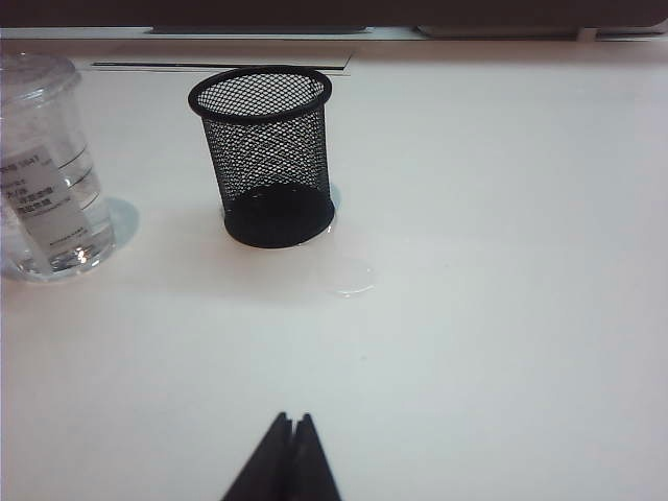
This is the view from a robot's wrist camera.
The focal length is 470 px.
What's the length of the vector from pixel (310, 321) to pixel (449, 79), in mm? Return JSON. -> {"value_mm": 418}
Pixel (310, 321) or pixel (471, 241), which one's closer? Return JSON. -> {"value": "pixel (310, 321)"}
Which one's nearer, pixel (214, 181) or pixel (449, 79)? Return JSON. -> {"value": "pixel (214, 181)"}
What depth would a depth sensor at the camera report for pixel (389, 262), in mm? Return JSON. -> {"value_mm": 317}
Identify whichever of pixel (215, 278) and pixel (283, 42) lies farther from the camera. Return JSON. -> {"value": "pixel (283, 42)"}
Can you measure pixel (389, 262) to pixel (215, 278), in mm? Return JSON. -> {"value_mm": 116}
